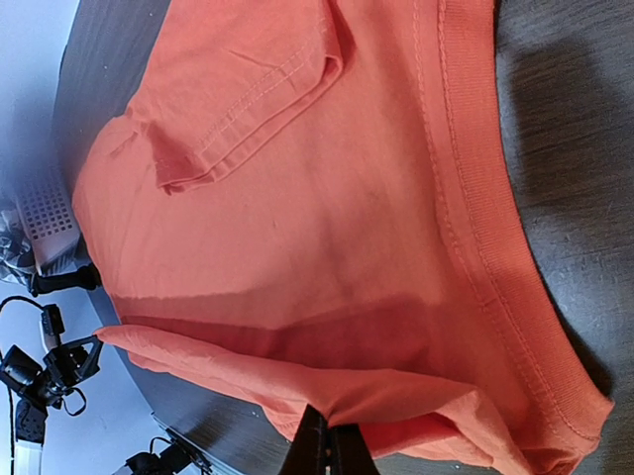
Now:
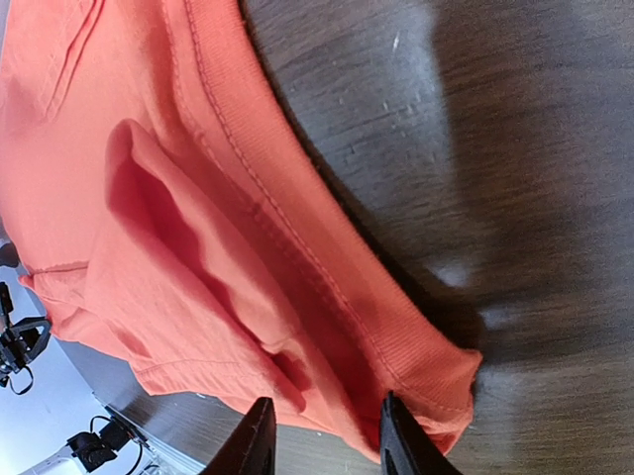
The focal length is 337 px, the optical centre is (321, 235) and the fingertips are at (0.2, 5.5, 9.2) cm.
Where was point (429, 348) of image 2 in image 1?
[589, 400]
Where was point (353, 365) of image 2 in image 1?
[525, 412]
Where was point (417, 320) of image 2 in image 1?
[586, 382]
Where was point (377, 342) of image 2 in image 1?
[556, 396]
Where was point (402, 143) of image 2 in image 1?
[599, 270]
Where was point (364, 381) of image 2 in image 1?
[531, 423]
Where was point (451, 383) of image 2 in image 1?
[594, 419]
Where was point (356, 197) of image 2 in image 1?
[558, 300]
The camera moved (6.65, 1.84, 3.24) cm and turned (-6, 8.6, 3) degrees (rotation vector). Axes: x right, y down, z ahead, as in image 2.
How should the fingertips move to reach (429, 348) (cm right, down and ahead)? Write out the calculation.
In image 1: (589, 400)
Lens distortion: too large to triangulate
Depth ~ 8.6 cm
Right of the camera ~ 3.0 cm
Down from the camera ~ 3.1 cm
Offset = (right, down, depth) - fingertips = (3.0, 3.1, 8.6) - (0.2, 5.5, 9.2) = (2.8, -2.4, -0.6) cm
If I closed now, would that point be between the fingertips? no
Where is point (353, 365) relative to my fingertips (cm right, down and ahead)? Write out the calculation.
In image 1: (525, 412)
Lens distortion: too large to triangulate
Depth ~ 9.7 cm
Right of the camera ~ 1.0 cm
Down from the camera ~ 4.0 cm
Offset = (right, down, depth) - fingertips = (1.0, 4.0, 9.7) - (0.2, 5.5, 9.2) = (0.8, -1.5, 0.5) cm
If I closed now, would that point be between the fingertips? maybe
